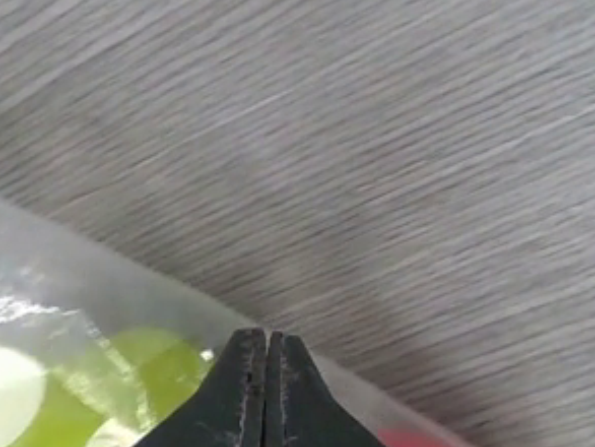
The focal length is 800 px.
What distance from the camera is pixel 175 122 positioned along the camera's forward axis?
0.690 feet

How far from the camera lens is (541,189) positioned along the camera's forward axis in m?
0.19

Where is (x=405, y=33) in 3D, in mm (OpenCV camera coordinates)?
(25, -45, 192)

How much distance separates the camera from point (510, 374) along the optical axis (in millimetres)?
207

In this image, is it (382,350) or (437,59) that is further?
(382,350)

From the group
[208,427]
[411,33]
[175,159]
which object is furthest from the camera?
[175,159]

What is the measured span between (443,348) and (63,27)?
5.16 inches

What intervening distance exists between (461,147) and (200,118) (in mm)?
67

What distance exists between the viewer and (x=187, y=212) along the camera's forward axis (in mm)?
216

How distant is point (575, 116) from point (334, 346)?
0.280 feet

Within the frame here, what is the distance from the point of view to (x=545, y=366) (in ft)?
0.67

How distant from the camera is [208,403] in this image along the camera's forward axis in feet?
0.34

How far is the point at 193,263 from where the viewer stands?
220mm

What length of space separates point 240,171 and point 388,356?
0.06 metres

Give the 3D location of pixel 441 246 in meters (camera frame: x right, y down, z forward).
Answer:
(0.036, 0.006, 0.203)

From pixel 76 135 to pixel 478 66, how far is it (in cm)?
10.8

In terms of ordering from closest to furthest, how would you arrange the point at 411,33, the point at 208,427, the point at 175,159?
the point at 208,427
the point at 411,33
the point at 175,159

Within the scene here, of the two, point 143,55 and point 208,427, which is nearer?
point 208,427

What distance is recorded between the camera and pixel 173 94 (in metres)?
0.21

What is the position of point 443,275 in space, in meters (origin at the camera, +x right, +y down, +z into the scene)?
(0.037, 0.013, 0.204)

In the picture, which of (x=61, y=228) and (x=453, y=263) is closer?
(x=453, y=263)

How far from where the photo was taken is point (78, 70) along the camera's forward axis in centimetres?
21.3
